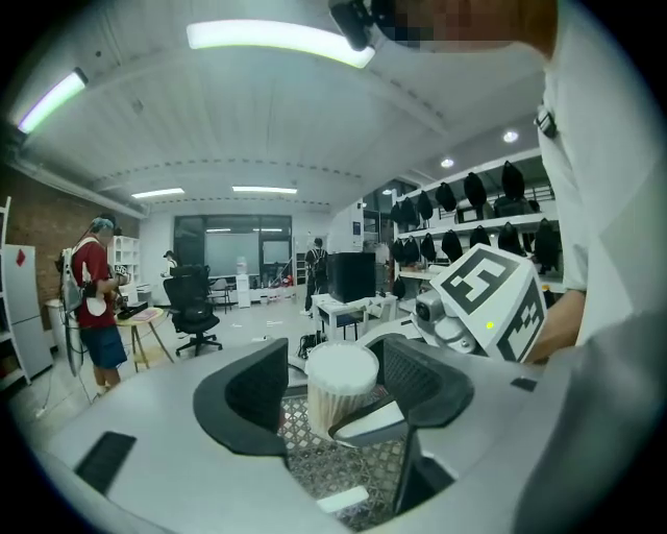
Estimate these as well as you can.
I need to know: is the point at 207,281 nearer the camera than the point at 325,239 is?
=> Yep.
What depth does the camera see the point at 376,125 at in metres? Tell me briefly.
=> Its depth is about 1.59 m.
In this picture, how far from the camera is the point at 244,305 in metres? Tell me briefly.
=> Its depth is about 3.61 m.
Estimate how far from the lens the point at 351,188 is. I need it in metres. Tell me briefly.
=> I'd say 3.50 m.
Let me know the depth of the point at 204,316. I need it in metres. Tell me briefly.
=> Somewhere near 1.65 m.
distance from the point at 244,305 to the point at 207,281 in metres? Tell me briefly.
=> roughly 1.11 m
Can you measure the point at 204,316 to the point at 325,239 in metres? Tell me briefly.
=> Close to 3.76 m.
Range to the point at 341,292 in metres? Tell me briefly.
=> 1.48 m from the camera.
